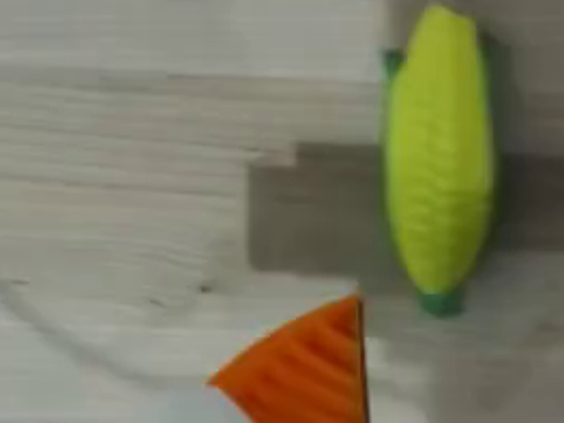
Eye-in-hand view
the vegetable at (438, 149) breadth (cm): 3.4
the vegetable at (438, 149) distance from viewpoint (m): 0.229
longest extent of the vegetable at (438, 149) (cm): 9.5
